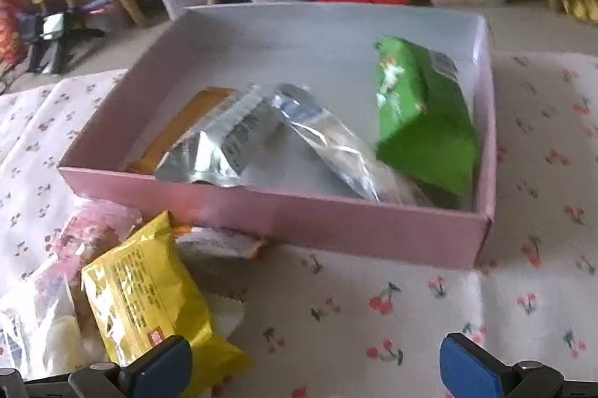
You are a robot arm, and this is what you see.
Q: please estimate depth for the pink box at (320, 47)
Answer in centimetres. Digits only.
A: 35.6
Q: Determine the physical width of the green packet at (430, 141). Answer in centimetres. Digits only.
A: 5.2
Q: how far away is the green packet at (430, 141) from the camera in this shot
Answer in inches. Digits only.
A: 9.2
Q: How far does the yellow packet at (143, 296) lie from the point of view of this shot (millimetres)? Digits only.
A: 189
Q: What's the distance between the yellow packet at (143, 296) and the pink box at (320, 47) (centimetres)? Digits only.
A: 25.7
